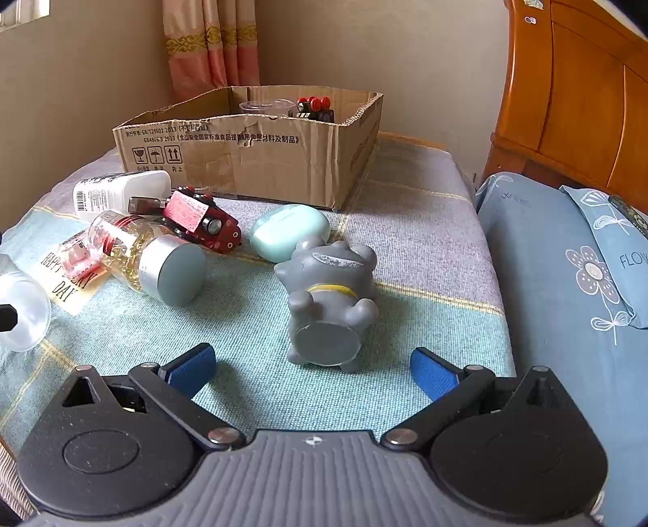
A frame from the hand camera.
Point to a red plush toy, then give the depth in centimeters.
This photo doesn't show any red plush toy.
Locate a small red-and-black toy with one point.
(314, 108)
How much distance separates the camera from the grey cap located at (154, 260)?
About 14.8 cm.
